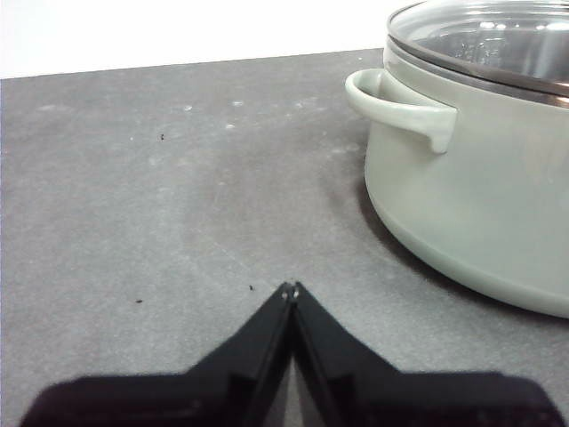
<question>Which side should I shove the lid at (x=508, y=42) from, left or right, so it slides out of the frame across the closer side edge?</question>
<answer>Left.</answer>
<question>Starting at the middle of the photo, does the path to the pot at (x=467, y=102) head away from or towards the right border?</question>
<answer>Towards.</answer>
